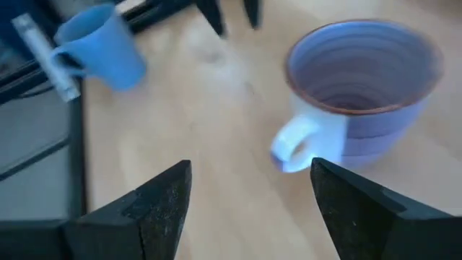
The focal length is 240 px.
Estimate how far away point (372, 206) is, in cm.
6.9
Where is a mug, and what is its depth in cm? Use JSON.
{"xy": [94, 37], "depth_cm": 29.7}
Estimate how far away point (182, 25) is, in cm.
43.4
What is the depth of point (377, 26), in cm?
16.2
